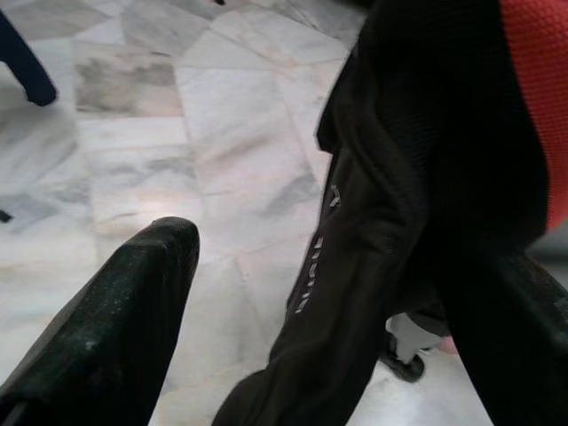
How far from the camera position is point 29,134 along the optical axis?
1.001 meters

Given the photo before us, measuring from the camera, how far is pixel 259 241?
92.9 cm

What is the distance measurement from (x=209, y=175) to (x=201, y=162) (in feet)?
0.155

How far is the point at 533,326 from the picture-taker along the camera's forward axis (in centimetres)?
6.2

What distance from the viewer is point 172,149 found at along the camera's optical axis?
3.358 feet

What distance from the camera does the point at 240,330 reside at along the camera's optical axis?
0.828 meters

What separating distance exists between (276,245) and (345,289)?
85.4 cm

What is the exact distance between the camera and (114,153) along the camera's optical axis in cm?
99.4

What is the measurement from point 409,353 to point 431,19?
0.725m

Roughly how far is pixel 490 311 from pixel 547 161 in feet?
0.104

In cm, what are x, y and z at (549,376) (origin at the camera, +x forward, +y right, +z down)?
(6.6, 4.9, 3.1)

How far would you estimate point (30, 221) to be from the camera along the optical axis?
2.888ft

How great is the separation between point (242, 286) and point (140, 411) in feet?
2.694

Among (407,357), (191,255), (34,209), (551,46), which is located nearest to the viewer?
(551,46)

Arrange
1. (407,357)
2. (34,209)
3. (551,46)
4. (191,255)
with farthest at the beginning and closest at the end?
1. (34,209)
2. (407,357)
3. (191,255)
4. (551,46)

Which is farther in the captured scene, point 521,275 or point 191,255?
point 191,255

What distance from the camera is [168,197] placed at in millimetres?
951

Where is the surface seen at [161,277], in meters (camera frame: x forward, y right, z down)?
(0.072, -0.026, 0.013)

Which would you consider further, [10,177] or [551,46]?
[10,177]

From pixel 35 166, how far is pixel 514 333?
3.774 ft

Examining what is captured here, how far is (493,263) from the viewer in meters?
0.072

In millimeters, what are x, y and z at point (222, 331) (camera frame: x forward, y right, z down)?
(823, -150, 277)
